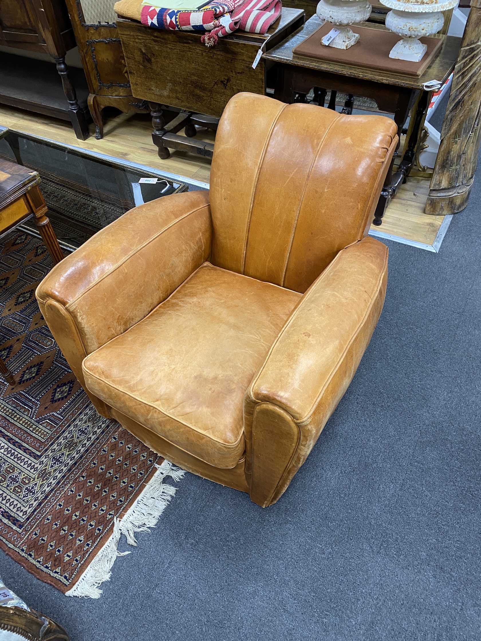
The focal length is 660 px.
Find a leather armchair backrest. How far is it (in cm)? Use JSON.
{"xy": [292, 187], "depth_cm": 195.1}
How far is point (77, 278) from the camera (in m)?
1.83
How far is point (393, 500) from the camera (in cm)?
201.9
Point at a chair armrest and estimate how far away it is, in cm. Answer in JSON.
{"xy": [311, 365], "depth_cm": 159.1}
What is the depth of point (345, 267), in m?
1.83
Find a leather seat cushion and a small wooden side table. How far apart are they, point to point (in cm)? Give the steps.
Leather seat cushion: at (193, 361), depth: about 184.5 cm
Small wooden side table: at (364, 86), depth: about 254.8 cm
Offset in the image plane: about 119.2 cm
Depth offset = 254.8 - 184.5 = 70.3 cm
Straight-line distance = sqrt(offset in the image plane^2 + depth offset^2) = sqrt(119.2^2 + 70.3^2) = 138.4 cm
